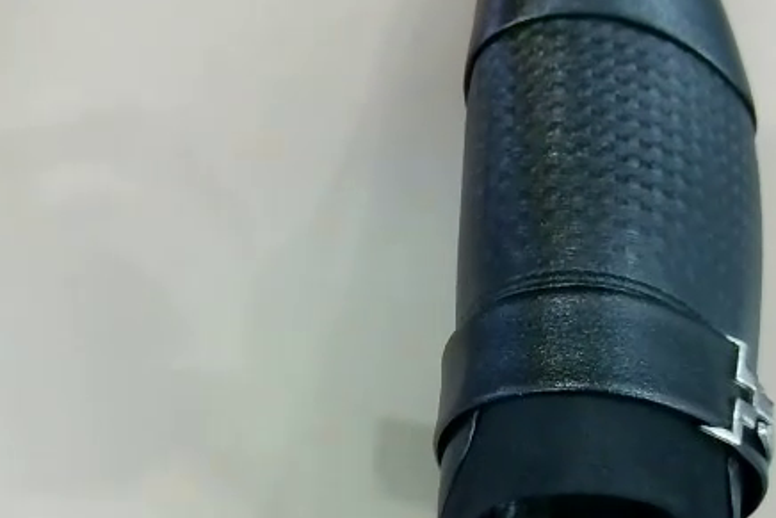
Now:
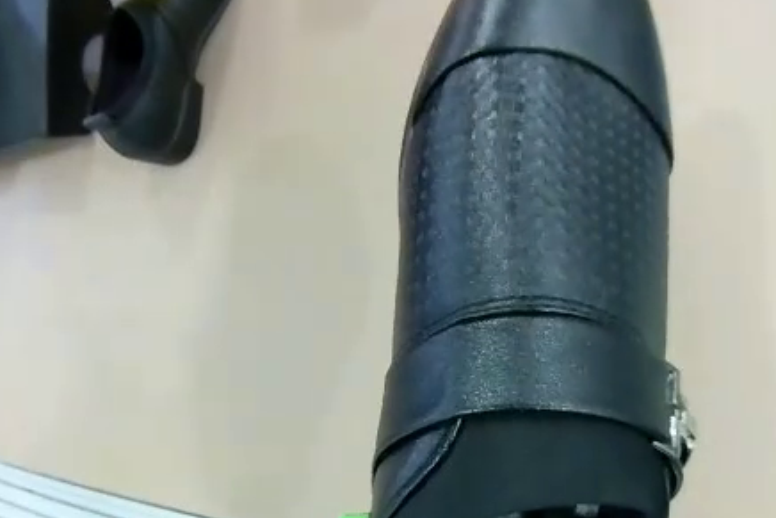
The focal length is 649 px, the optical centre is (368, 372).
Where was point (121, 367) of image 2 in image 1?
out of view
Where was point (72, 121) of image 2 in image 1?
out of view
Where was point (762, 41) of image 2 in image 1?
out of view
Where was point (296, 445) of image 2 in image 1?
out of view
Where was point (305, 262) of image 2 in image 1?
out of view
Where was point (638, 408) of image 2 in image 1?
on the gripper
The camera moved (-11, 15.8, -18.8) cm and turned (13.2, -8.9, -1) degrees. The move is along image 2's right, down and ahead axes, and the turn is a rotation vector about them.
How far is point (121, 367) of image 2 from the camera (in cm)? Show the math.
In image 1: out of view, so can't triangulate
Depth ~ 57.5 cm
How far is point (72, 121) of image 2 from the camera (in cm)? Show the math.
In image 1: out of view, so can't triangulate
Depth ~ 56.9 cm
